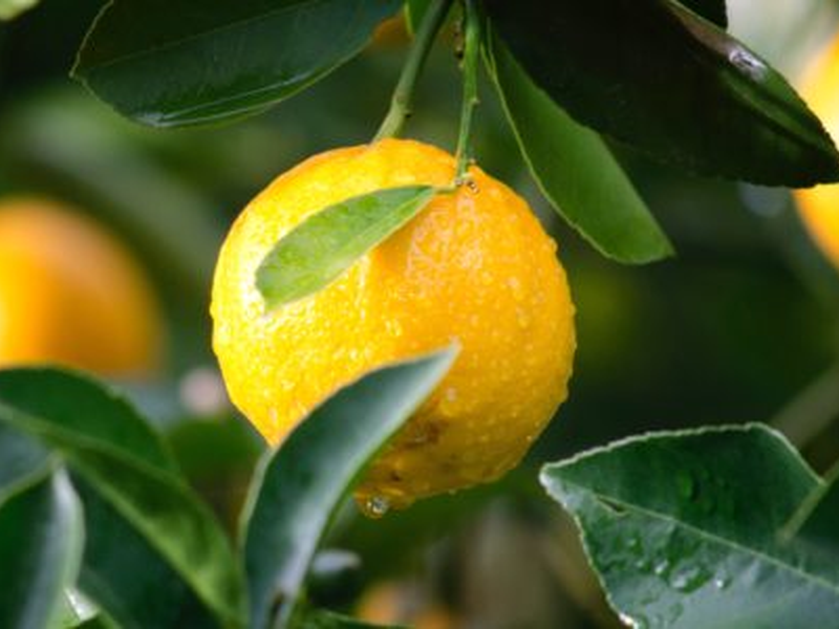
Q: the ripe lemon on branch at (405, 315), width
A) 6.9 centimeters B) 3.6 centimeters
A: A
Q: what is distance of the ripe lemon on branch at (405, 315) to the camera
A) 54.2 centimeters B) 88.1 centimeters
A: A
